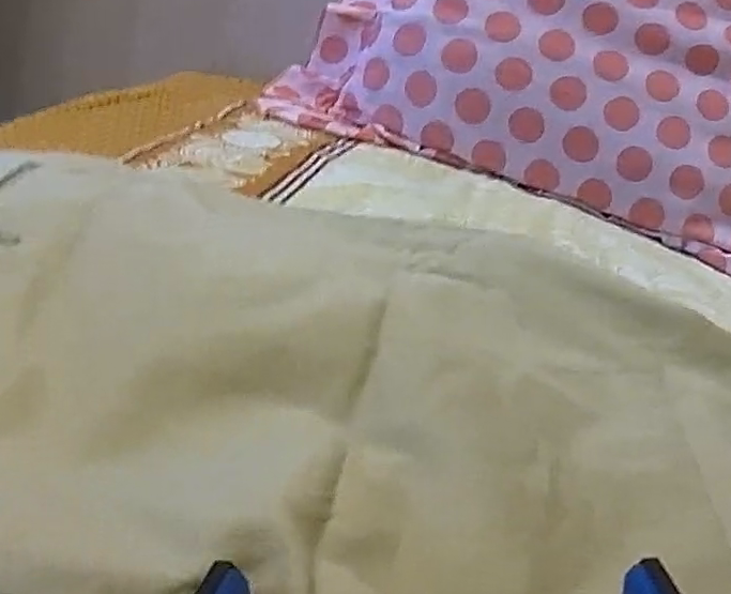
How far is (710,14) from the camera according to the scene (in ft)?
1.526

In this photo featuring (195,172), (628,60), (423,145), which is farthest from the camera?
(423,145)

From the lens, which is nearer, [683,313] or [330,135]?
[683,313]

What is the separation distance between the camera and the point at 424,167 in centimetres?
50.6

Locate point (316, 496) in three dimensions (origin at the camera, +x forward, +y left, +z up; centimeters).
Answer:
(14.9, 1.2, -4.6)

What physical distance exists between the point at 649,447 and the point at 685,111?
13.90 inches

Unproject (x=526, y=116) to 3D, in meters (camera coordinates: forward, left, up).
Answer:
(0.505, -0.124, 0.148)

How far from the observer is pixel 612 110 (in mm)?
488

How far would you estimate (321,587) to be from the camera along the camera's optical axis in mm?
128

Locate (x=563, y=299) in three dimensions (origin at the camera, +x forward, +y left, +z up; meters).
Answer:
(0.294, -0.090, 0.000)

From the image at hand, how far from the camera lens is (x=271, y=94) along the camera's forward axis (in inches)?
23.00

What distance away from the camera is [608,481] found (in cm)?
21.4

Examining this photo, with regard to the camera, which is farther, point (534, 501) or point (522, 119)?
point (522, 119)

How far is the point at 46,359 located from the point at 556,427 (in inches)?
6.88

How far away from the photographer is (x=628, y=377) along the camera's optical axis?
0.281 meters

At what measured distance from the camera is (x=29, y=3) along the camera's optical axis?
72.6 centimetres

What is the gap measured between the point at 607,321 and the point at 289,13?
528 mm

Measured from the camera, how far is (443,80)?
517 millimetres

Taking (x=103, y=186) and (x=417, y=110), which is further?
(x=417, y=110)

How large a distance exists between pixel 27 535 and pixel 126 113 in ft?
1.435

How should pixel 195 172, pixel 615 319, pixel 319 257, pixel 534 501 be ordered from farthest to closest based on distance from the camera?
pixel 195 172 → pixel 615 319 → pixel 319 257 → pixel 534 501

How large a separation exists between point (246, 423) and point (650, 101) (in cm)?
44.9
